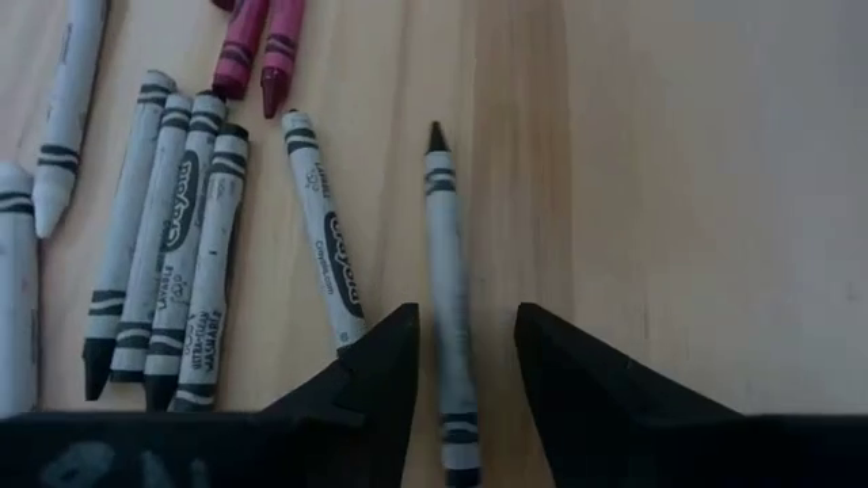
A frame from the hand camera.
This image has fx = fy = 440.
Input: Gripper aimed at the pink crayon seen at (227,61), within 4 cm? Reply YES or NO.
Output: NO
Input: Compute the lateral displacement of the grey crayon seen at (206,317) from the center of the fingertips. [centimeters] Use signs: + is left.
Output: +6.7
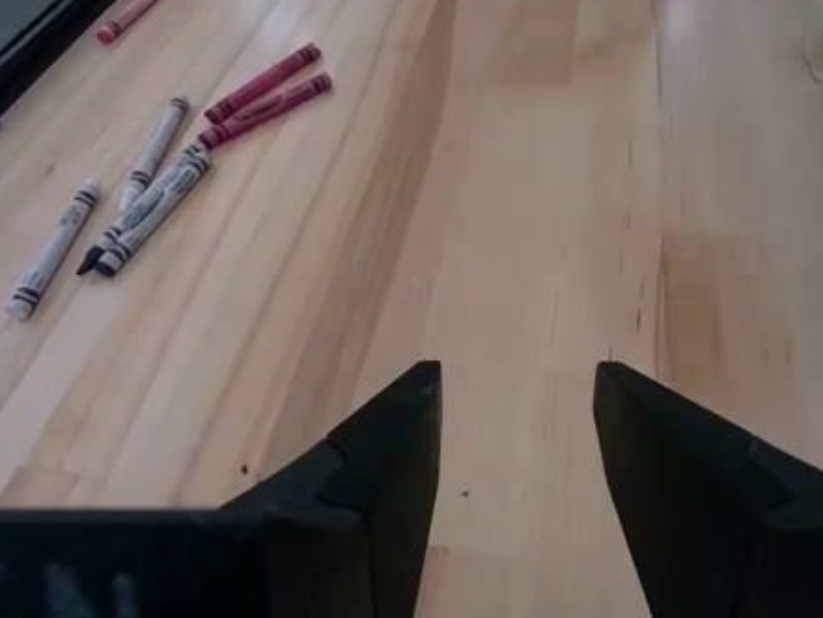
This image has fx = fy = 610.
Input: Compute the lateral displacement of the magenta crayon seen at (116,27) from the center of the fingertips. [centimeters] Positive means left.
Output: +25.3
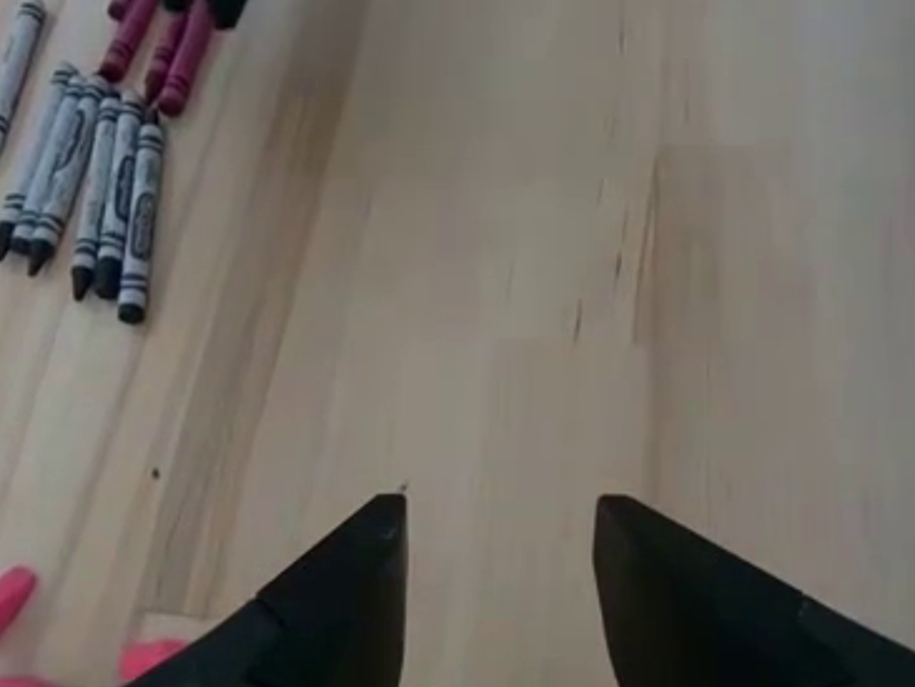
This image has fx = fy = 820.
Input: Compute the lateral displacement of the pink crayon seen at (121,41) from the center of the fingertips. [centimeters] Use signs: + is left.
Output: +13.9
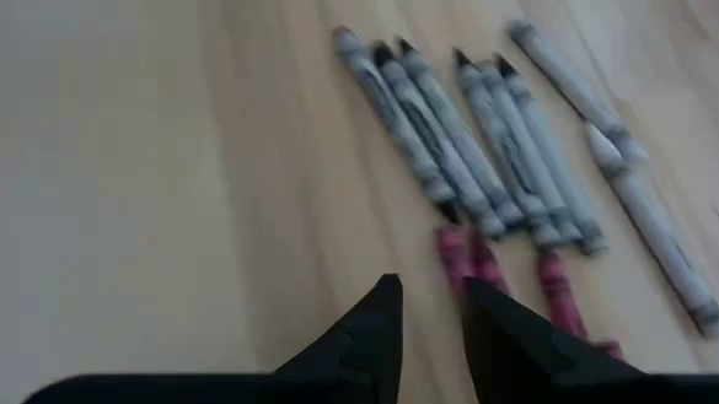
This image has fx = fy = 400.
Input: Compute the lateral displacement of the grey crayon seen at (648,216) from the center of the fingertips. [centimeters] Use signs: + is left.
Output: -8.3
